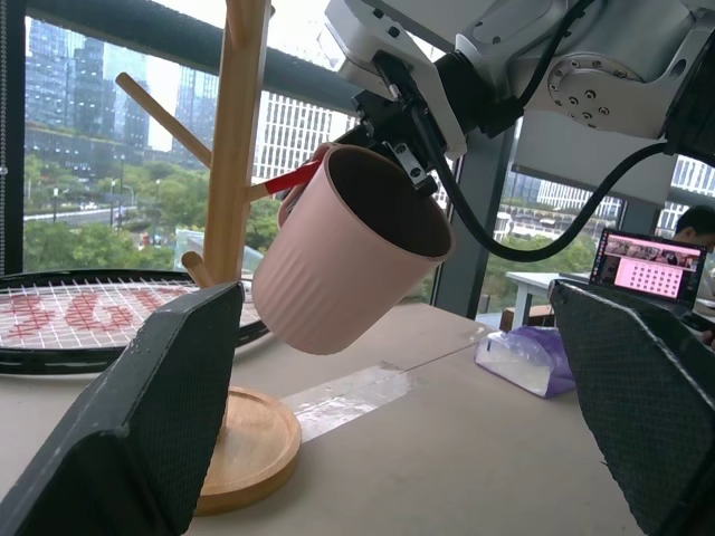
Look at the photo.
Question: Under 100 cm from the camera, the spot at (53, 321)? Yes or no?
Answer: Yes

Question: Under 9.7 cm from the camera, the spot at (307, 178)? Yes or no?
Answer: No

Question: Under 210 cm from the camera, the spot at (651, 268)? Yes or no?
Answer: Yes

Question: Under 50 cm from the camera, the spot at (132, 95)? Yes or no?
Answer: Yes

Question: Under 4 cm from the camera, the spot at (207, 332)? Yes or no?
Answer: No

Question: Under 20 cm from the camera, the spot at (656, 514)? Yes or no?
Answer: Yes

